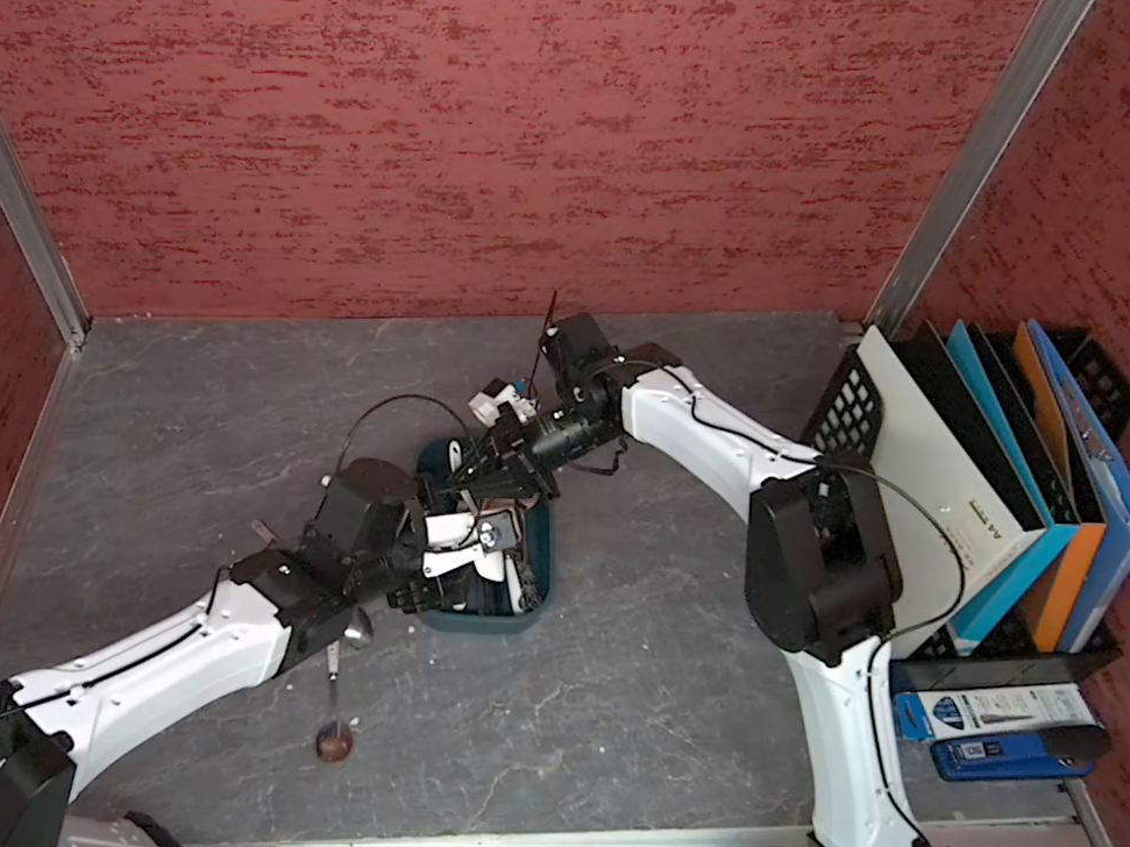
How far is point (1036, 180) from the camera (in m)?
0.959
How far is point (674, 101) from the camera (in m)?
0.988
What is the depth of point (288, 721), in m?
0.871
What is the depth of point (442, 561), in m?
0.728
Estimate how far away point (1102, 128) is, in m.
0.860
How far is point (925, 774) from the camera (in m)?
0.844
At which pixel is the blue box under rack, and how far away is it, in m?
(975, 734), 0.845 m
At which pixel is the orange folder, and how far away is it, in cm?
(1052, 625), 81.0 cm
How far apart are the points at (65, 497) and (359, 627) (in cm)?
41.4
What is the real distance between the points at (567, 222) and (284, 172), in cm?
37.6
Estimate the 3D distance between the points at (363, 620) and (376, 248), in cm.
50.8
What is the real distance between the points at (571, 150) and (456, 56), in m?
0.188
